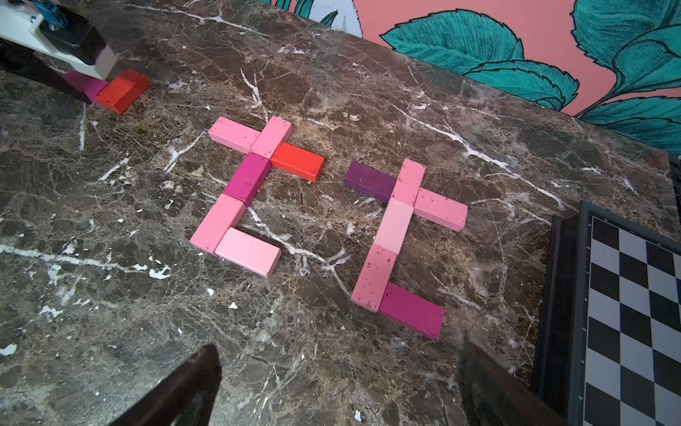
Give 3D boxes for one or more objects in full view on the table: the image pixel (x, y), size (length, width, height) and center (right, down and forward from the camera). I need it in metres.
1. red block: [296, 161], [0.062, 0.031, 0.015], [-0.053, -0.057, 0.302] m

